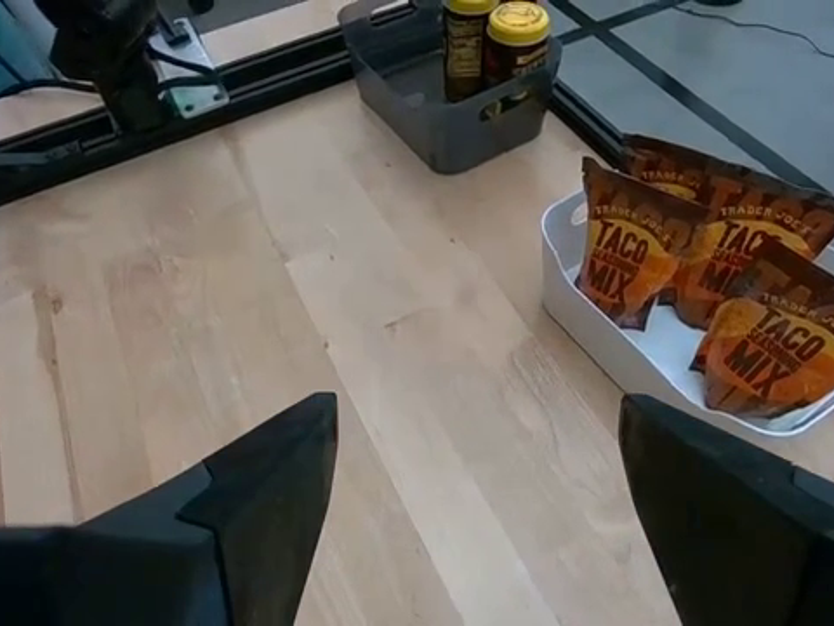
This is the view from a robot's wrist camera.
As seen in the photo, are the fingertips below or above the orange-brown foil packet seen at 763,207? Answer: below
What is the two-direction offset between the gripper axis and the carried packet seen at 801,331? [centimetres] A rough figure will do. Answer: 19 cm right; 6 cm down
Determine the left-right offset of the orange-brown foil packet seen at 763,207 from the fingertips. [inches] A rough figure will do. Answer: 7 in right
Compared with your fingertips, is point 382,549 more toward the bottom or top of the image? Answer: bottom
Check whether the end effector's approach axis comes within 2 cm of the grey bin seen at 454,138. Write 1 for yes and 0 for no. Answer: 0
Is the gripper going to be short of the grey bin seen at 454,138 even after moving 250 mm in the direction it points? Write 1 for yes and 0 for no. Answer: 1
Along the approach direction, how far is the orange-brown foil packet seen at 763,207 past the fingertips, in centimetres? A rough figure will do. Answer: 23 cm
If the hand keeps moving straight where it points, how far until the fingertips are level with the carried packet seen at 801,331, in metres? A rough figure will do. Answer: 0.18 m
